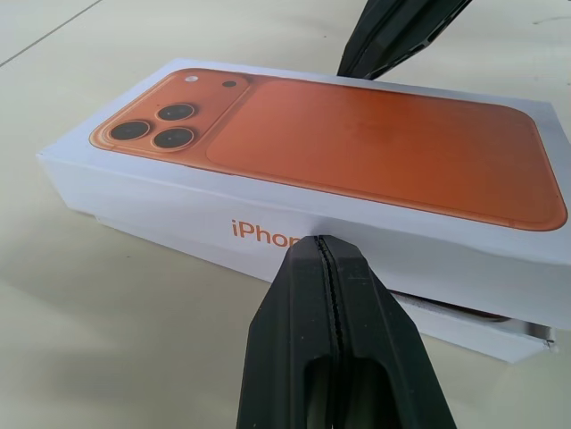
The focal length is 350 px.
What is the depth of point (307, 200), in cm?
9.8
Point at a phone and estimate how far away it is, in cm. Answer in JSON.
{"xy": [294, 147], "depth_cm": 11.6}
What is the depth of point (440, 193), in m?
0.10
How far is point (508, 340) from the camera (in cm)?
10.7
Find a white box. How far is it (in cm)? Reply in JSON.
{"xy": [508, 272], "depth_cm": 9.0}
